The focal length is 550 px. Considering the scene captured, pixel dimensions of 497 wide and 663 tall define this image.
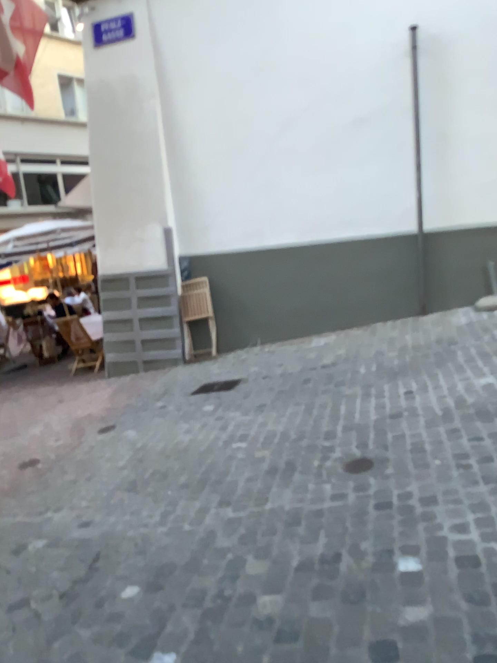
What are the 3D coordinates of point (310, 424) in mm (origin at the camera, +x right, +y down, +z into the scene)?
(450, 715, 3895)

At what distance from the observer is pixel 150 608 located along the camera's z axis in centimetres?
224

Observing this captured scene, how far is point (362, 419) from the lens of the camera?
12.2ft

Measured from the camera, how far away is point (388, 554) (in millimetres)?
2236

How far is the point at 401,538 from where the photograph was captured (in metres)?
2.32

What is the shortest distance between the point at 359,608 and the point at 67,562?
1.58 meters

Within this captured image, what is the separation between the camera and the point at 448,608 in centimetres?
187

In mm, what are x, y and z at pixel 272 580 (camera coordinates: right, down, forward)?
(101, 1055, 2256)

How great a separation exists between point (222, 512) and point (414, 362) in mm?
2373

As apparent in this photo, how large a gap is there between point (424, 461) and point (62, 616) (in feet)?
6.21

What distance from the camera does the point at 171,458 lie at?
3.88 meters

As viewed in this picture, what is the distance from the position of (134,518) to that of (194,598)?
958mm

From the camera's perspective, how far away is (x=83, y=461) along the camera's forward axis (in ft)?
14.1

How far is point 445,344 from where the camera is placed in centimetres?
480

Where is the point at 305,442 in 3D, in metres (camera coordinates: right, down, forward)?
(0.38, 0.78, 3.58)

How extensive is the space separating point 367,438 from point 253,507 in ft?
3.01

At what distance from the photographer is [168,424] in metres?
4.70
